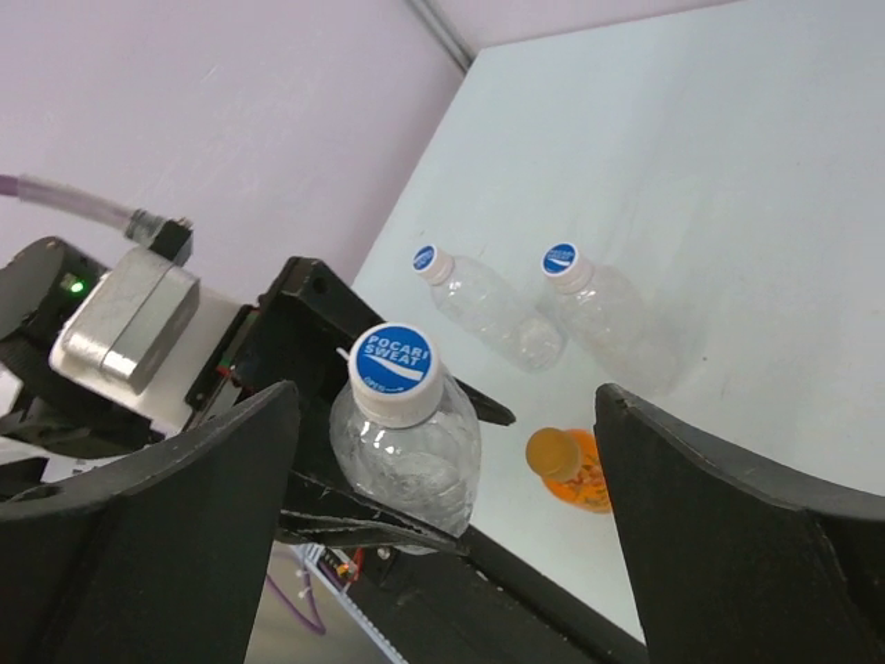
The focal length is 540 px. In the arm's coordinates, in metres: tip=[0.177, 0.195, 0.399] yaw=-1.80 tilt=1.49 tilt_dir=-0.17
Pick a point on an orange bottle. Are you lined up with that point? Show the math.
Orange bottle: pixel (563, 457)
Spot straight below the gripper: (755, 577)
Offset right in the image ~ -0.091 m
Offset up in the image ~ 0.081 m
Image right, in the arm's axes = (cos(yaw), sin(yaw)) = (cos(-1.80), sin(-1.80)) = (-0.227, -0.974)
Image up, in the arm's axes = (-sin(yaw), cos(yaw)) = (0.974, -0.227)
Move = offset right * image right + offset up * image up = -0.091 * (-0.227, -0.974) + 0.081 * (0.974, -0.227) = (0.100, 0.070) m
Goal = tip + move = (0.177, 0.195) + (0.100, 0.070) = (0.277, 0.265) m
Length of the move = sqrt(0.100**2 + 0.070**2) = 0.122 m
Lined up (within 0.02 m)? 0.122 >= 0.02, so no
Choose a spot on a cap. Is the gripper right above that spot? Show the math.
Cap: pixel (394, 367)
Spot straight below the gripper: (755, 577)
Offset right in the image ~ -0.020 m
Offset up in the image ~ 0.017 m
Image right, in the arm's axes = (cos(yaw), sin(yaw)) = (cos(-1.80), sin(-1.80)) = (-0.227, -0.974)
Image up, in the arm's axes = (-sin(yaw), cos(yaw)) = (0.974, -0.227)
Move = offset right * image right + offset up * image up = -0.020 * (-0.227, -0.974) + 0.017 * (0.974, -0.227) = (0.021, 0.016) m
Goal = tip + move = (0.177, 0.195) + (0.021, 0.016) = (0.198, 0.211) m
Length of the move = sqrt(0.021**2 + 0.016**2) = 0.026 m
Lined up (within 0.02 m)? 0.026 >= 0.02, so no
